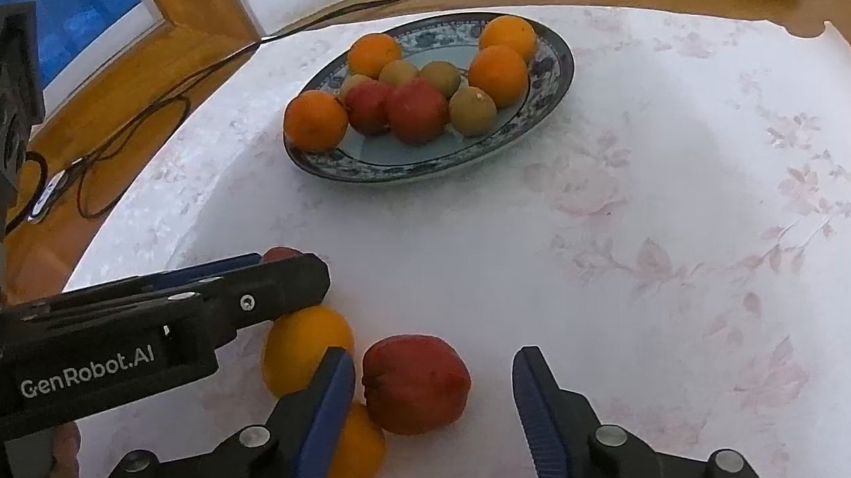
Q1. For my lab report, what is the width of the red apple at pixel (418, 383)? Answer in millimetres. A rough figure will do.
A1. 32 millimetres

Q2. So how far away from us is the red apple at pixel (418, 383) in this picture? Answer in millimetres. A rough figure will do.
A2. 117 millimetres

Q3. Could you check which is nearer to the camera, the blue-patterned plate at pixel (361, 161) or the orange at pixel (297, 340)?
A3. The orange

